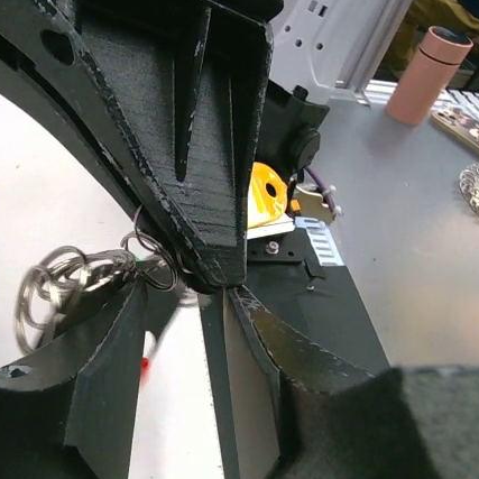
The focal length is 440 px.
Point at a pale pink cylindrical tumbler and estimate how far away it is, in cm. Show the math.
Position in the image: (432, 74)
Edges: (408, 64), (444, 86)
Apparent size = sqrt((444 - 408)^2 + (86 - 64)^2) = 42 px
Real size ≈ 6.4 cm
Depth = focal length * real size / apparent size = 440 * 6.4 / 42 = 67.0 cm
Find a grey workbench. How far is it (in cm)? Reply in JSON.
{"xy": [410, 254], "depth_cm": 50.1}
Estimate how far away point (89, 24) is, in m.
0.113
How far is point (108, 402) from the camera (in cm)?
9.3
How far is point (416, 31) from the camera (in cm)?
175.4
